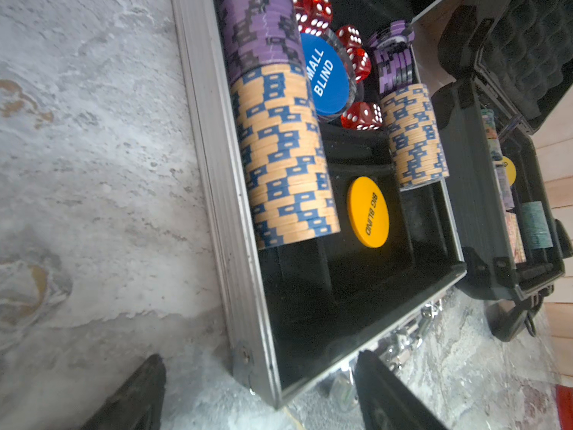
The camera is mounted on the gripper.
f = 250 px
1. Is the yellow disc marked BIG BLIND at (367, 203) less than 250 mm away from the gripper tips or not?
yes
